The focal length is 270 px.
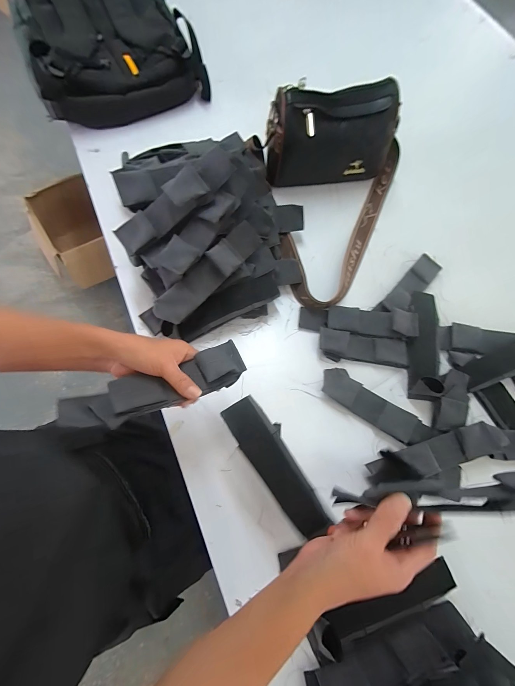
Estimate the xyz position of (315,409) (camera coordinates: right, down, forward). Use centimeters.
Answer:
(9.5, 11.2, 42.8)

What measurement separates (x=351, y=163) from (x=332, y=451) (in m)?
0.561

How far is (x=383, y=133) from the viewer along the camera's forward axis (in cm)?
54.9

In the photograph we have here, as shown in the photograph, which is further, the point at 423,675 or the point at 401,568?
the point at 423,675

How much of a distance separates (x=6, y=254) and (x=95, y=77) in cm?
148.9

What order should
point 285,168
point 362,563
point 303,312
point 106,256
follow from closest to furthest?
1. point 362,563
2. point 303,312
3. point 285,168
4. point 106,256

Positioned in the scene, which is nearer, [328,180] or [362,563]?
[362,563]

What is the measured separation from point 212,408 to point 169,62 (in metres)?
0.772

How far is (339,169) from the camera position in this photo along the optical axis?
1.964 feet

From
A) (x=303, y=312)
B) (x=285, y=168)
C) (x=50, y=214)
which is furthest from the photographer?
(x=50, y=214)

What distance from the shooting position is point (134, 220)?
42.0 centimetres

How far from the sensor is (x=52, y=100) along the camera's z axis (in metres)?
0.636

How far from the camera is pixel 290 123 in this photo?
0.513 m

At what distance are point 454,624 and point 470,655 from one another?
1.21 inches

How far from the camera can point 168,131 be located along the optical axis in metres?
0.731

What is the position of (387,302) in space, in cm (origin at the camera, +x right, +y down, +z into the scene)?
(23.6, -6.7, 49.9)

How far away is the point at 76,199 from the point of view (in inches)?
55.54

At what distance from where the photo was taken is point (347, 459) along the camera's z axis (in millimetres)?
396

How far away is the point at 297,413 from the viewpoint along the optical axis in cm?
42.9

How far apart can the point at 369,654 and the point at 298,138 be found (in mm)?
785

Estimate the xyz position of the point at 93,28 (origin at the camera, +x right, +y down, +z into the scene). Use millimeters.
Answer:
(-391, -741, 746)

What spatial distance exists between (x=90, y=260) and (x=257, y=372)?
4.055 feet
